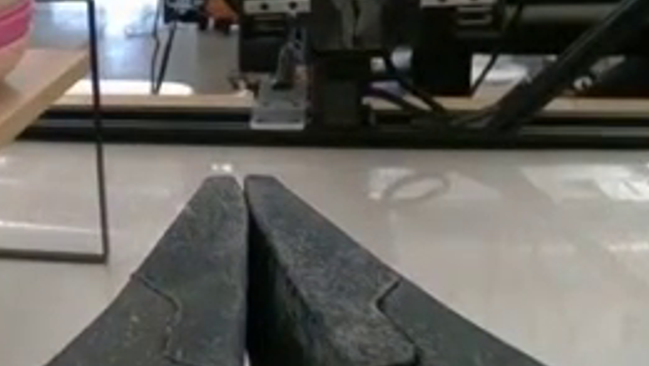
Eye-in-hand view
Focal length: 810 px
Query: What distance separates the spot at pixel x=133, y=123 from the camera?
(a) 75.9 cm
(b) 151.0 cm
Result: (a)
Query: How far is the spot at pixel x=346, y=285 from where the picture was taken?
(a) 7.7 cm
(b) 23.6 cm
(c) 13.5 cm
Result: (a)
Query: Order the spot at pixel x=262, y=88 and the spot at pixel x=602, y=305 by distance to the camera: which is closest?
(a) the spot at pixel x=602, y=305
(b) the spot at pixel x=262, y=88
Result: (a)
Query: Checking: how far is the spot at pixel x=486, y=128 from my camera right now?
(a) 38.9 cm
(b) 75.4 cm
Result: (b)
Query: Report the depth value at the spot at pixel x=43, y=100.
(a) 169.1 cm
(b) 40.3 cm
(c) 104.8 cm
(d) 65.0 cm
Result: (b)
